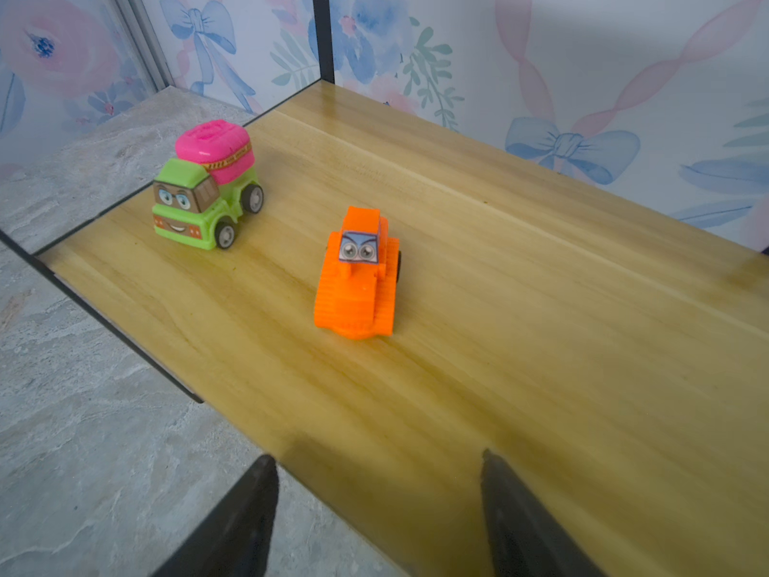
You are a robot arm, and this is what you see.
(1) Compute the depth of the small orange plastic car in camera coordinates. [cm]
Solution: 11.1 cm
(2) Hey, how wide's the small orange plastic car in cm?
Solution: 2.8 cm
